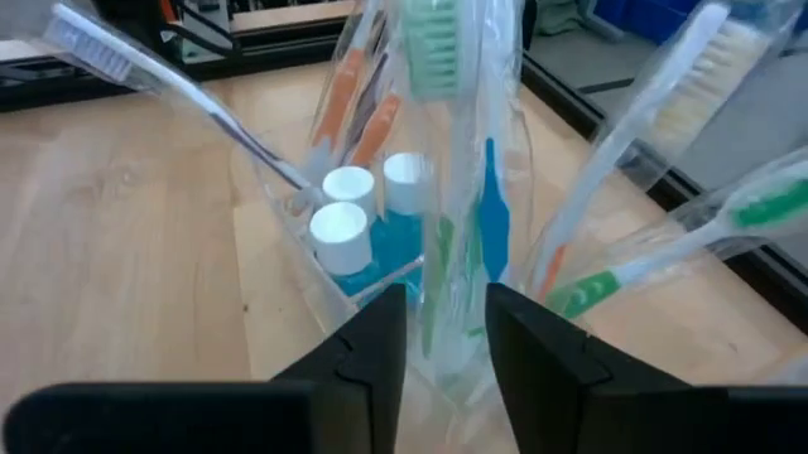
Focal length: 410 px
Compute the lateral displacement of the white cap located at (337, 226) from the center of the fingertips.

Probably 3.7 cm left.

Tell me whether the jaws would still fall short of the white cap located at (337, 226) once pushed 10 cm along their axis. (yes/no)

no

